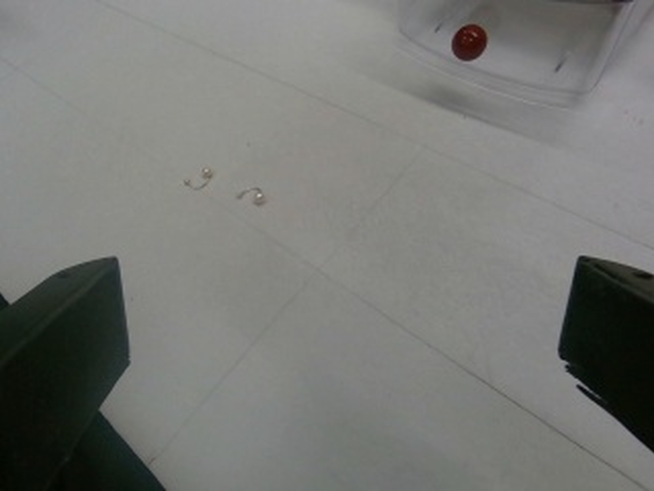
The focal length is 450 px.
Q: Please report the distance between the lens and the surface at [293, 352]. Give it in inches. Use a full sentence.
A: In this image, the depth of the surface at [293, 352] is roughly 7.6 in.
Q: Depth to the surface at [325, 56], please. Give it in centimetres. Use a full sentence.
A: The range from the camera to the surface at [325, 56] is 29.2 cm.
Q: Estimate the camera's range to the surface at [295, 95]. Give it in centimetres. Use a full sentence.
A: Seen from the camera, the surface at [295, 95] lies at a depth of 27.6 cm.
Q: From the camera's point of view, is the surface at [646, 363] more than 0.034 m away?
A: Yes
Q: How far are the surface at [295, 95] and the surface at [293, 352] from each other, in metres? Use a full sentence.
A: The 3D distance between the surface at [295, 95] and the surface at [293, 352] comes to 0.163 m.
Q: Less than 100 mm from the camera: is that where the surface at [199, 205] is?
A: No
